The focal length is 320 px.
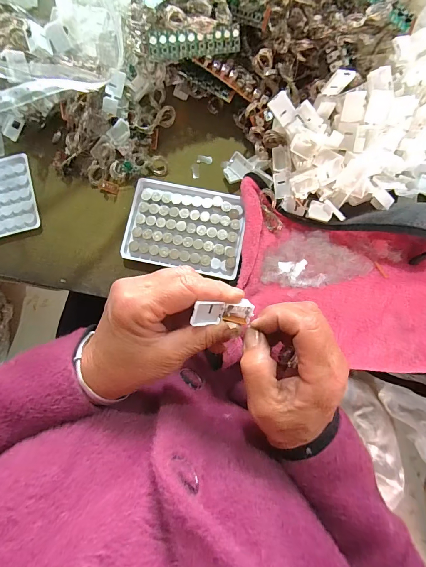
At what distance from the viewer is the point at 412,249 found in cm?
34.4

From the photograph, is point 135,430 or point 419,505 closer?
point 135,430

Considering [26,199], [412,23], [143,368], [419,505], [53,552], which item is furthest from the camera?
[419,505]

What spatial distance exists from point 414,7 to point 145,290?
371 millimetres

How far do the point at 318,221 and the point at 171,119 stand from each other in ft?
0.667

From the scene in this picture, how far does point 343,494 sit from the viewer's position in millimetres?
245

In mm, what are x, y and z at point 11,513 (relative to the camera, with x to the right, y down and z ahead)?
(-105, 121, 169)

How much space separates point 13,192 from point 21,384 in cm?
24.4

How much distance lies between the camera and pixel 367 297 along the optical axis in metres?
0.340

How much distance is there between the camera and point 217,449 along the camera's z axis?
0.256 m

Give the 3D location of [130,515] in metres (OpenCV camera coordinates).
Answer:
(-0.045, 0.128, 0.178)

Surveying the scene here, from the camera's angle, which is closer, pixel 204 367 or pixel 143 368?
pixel 143 368

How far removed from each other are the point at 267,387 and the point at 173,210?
0.708 feet

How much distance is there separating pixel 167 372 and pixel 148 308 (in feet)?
0.178

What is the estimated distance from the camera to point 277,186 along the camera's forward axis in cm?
35.0

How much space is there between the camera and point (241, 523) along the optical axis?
20.1 centimetres

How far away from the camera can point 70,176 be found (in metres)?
0.375

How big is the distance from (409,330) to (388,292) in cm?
4.5

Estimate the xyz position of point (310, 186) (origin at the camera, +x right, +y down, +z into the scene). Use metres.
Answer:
(0.102, -0.102, 0.332)

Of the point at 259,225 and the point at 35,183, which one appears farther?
the point at 35,183

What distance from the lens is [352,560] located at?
0.799 feet

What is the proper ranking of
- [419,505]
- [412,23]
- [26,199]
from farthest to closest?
[419,505]
[26,199]
[412,23]

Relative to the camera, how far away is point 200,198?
1.162 ft
